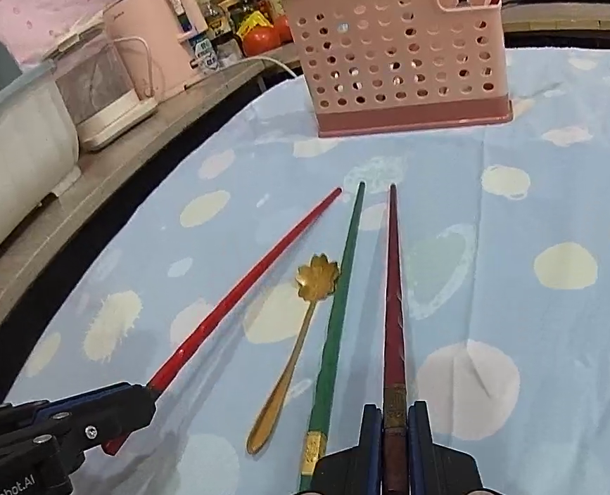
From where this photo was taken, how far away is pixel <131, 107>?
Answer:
73.2cm
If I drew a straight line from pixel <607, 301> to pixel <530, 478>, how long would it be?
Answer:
9.5cm
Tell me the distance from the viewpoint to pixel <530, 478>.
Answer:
12.3cm
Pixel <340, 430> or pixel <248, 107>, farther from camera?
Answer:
pixel <248, 107>
